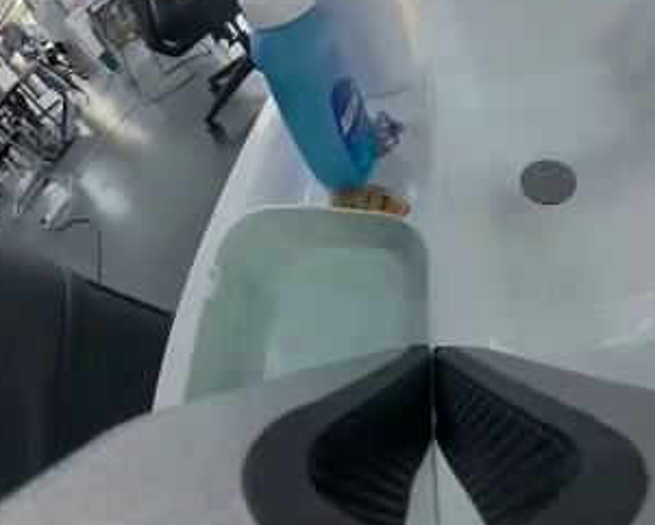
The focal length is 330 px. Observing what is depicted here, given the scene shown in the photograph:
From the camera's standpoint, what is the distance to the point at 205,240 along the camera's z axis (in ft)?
0.551

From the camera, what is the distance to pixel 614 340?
210 mm

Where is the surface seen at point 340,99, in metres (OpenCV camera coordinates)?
(0.003, -0.075, 0.140)

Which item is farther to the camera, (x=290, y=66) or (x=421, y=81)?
(x=421, y=81)

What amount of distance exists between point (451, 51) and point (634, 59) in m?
0.241

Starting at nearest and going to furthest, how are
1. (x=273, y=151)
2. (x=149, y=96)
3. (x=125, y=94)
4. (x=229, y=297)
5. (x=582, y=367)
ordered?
(x=229, y=297) → (x=273, y=151) → (x=582, y=367) → (x=149, y=96) → (x=125, y=94)

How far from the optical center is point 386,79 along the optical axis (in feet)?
0.628

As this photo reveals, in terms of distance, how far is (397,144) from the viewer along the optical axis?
0.602 feet

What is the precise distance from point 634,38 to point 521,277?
13.09 inches

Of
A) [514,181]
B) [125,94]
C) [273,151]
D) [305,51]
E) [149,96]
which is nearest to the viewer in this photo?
[305,51]

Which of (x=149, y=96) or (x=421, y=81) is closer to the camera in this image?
(x=421, y=81)

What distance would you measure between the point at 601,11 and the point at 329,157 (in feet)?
1.254

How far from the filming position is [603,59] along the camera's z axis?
9.99 inches

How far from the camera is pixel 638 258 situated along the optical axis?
0.215 m

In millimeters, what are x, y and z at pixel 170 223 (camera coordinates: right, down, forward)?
(-606, -132, 1273)

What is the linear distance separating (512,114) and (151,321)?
49.1 centimetres

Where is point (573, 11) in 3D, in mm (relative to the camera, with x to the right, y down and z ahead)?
(269, -283, 231)

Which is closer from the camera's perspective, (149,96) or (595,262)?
(595,262)

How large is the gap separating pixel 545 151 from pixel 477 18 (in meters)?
0.180

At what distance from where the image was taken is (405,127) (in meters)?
0.186

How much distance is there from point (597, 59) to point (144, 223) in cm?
156.3

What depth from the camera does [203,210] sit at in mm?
1203

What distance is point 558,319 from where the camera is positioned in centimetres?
24.1
